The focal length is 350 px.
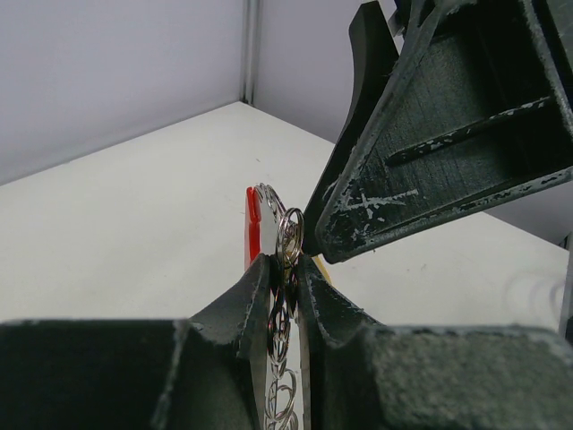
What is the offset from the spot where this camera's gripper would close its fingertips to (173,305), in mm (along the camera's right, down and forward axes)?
(-126, 77, 237)

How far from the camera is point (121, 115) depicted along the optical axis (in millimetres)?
626

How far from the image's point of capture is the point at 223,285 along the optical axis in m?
0.415

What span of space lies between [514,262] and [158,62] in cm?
67.8

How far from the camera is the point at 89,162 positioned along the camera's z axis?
56.6 centimetres

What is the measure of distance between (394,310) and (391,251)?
0.333 ft

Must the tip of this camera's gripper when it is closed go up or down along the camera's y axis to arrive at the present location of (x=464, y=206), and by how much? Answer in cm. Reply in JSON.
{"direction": "up", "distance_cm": 2.2}

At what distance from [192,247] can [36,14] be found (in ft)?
1.229

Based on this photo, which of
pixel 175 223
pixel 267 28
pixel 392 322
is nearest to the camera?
pixel 392 322

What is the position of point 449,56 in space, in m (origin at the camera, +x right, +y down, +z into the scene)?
(0.053, -0.053, 0.114)

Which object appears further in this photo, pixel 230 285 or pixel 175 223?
pixel 175 223

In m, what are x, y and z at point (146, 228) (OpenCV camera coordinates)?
(-0.188, 0.014, 0.469)

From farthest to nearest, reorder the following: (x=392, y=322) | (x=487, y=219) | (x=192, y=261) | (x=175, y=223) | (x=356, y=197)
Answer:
(x=487, y=219) > (x=175, y=223) > (x=192, y=261) > (x=392, y=322) > (x=356, y=197)

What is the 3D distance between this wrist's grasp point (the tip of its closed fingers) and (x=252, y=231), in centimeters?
4.3

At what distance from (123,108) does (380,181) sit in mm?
632

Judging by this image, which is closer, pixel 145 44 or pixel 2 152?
pixel 2 152

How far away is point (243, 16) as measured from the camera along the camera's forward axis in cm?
74.6

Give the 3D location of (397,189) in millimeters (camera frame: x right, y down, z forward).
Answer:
(36, -9, 112)

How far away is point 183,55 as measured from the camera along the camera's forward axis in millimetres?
672

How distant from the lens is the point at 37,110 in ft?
1.689

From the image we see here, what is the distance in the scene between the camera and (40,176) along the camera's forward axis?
0.523 meters

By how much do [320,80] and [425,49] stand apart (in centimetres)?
66.7

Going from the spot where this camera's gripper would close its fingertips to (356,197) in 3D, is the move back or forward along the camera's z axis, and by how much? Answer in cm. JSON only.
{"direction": "back", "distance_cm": 3.8}

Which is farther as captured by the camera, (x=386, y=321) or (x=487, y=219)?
(x=487, y=219)

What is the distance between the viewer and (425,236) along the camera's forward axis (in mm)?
529

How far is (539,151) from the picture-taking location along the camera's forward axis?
109mm

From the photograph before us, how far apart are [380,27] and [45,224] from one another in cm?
47.5
